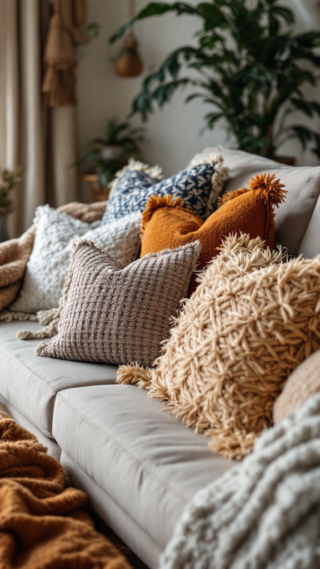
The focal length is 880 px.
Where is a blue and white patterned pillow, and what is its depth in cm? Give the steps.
Location: (175, 186)
Opposite edges: (108, 203), (225, 178)
Apparent span = sqrt((225 - 108)^2 + (203 - 178)^2) = 120 px
True span: about 39.7 cm
Depth = focal length * true span / apparent span = 880 * 39.7 / 120 = 291.1 cm
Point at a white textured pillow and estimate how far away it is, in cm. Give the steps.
Location: (60, 251)
Opposite edges: (10, 307), (139, 213)
Apparent span = sqrt((139 - 10)^2 + (307 - 213)^2) = 160 px
True span: about 54.4 cm
Depth = focal length * true span / apparent span = 880 * 54.4 / 160 = 299.2 cm
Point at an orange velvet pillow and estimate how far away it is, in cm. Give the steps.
Location: (218, 224)
Opposite edges: (141, 237), (283, 200)
Apparent span = sqrt((283 - 141)^2 + (237 - 200)^2) = 147 px
True span: about 42.0 cm
Depth = focal length * true span / apparent span = 880 * 42.0 / 147 = 251.4 cm
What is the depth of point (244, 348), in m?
2.070
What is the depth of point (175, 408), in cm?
219.9
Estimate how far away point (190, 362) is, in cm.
218.1
